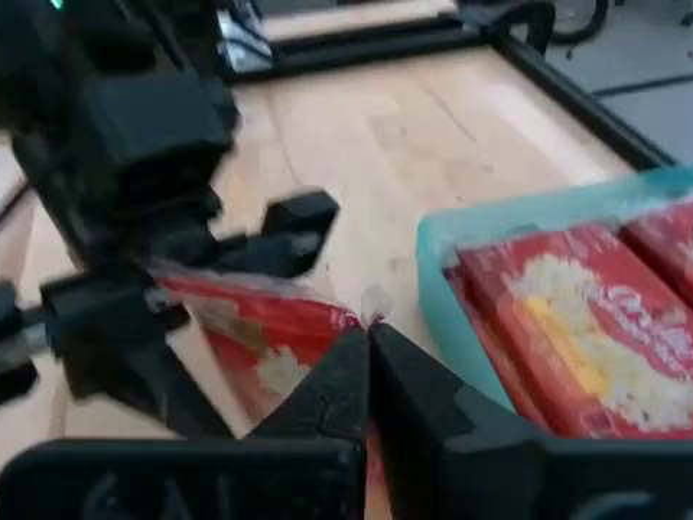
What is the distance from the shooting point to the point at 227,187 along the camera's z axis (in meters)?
0.416

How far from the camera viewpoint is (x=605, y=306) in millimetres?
263

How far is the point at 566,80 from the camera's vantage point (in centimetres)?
51.0

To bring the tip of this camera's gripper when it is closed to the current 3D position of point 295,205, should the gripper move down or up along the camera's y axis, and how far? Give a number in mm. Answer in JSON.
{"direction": "up", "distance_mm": 46}

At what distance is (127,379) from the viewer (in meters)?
0.167

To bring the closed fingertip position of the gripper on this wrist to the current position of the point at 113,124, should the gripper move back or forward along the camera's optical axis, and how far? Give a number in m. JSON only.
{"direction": "forward", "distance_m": 0.041}

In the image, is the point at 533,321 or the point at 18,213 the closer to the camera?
the point at 533,321

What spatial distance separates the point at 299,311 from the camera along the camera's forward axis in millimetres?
112

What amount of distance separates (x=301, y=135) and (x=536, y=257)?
274 mm

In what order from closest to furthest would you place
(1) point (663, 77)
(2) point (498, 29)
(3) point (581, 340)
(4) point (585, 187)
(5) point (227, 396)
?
(3) point (581, 340), (5) point (227, 396), (4) point (585, 187), (2) point (498, 29), (1) point (663, 77)

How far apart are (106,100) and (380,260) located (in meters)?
0.239

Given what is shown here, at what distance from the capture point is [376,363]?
3.46 inches

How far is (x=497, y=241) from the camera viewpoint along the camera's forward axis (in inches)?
11.62

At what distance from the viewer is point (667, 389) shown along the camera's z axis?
9.07 inches

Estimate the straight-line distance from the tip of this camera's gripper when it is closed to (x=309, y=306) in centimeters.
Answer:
1.5

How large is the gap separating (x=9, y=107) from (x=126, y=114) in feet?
0.216

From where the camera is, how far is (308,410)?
6.4cm

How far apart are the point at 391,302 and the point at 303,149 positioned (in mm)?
197

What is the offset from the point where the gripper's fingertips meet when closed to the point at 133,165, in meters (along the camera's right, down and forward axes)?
(-0.076, -0.051, 0.043)

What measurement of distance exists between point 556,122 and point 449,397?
492 mm

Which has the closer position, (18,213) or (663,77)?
(18,213)

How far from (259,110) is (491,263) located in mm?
326

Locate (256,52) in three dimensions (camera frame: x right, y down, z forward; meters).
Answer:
(-0.106, -0.243, 0.539)

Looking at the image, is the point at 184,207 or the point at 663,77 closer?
the point at 184,207

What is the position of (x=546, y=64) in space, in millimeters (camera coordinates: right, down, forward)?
(224, -220, 537)

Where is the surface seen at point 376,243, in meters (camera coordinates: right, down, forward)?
(0.023, -0.013, 0.372)

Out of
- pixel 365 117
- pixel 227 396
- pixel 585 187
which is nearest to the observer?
pixel 227 396
